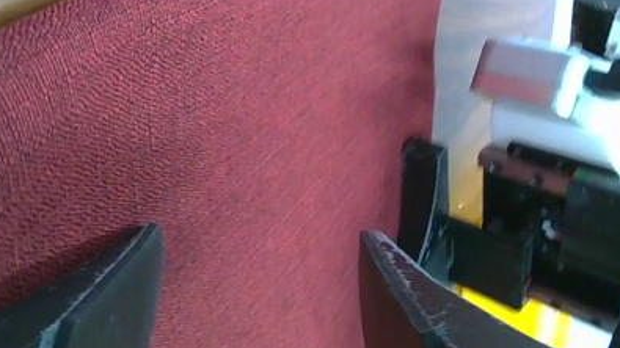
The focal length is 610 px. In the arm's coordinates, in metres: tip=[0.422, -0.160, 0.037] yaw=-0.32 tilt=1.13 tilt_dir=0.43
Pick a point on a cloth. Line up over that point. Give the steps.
Cloth: at (229, 96)
Going straight down, the gripper lands at: (185, 225)
Error right in the image ≈ 0.018 m
Error up in the image ≈ 0.032 m
Image right, in the arm's axes = (cos(yaw), sin(yaw)) = (cos(-0.32), sin(-0.32)) = (0.949, -0.315)
Image up, in the arm's axes = (-sin(yaw), cos(yaw)) = (0.315, 0.949)
Move = error right · image right + error up · image up = 0.018 · (0.949, -0.315) + 0.032 · (0.315, 0.949) = (0.027, 0.025) m
Goal = tip + move = (0.422, -0.160) + (0.027, 0.025) = (0.449, -0.135) m
Distance to move = √(0.027² + 0.025²) = 0.037 m
Lined up before the move (within 0.02 m)? 0.037 ≥ 0.02, so no
